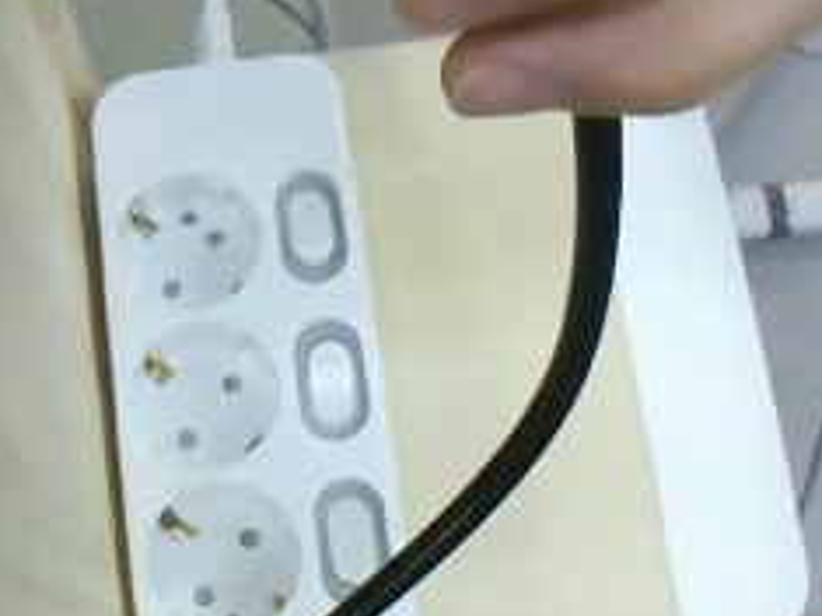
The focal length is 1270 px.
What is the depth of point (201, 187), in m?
0.328
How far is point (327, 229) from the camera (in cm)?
32.5
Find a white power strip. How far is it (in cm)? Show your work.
Location: (239, 302)
Edge pixels: (118, 402), (378, 371)
Size in pixels = √((378 − 118)² + (402 − 371)²) = 262 px
Actual size ≈ 6.7 cm
Distance = focal length × actual size / size in pixels = 1270 × 6.7 / 262 = 32.5 cm
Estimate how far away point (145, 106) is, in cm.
33.3
